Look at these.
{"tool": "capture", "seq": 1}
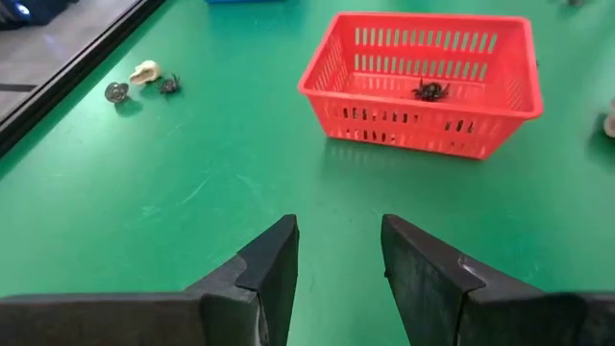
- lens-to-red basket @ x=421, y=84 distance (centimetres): 28
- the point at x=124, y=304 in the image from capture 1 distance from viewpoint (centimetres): 4
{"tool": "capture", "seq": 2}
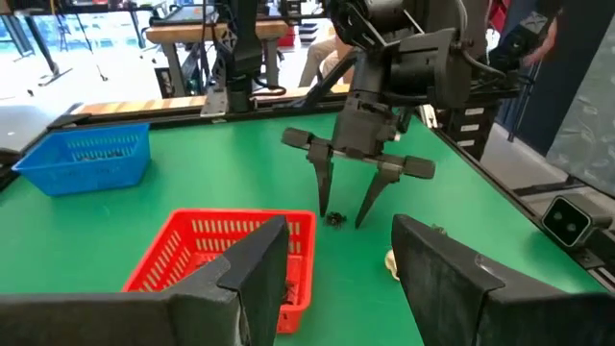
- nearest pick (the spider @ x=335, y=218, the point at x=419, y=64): point at x=419, y=64
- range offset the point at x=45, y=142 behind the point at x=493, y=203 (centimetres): 6
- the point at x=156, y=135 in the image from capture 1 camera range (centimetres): 29
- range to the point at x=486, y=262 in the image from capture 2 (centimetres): 7
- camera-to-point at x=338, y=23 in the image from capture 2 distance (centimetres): 35
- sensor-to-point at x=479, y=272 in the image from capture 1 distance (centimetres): 7
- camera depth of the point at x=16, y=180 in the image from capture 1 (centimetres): 27
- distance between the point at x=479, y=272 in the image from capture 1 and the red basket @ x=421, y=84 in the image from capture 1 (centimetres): 25
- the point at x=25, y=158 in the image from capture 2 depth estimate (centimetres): 43
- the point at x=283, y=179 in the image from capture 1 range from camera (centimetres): 24
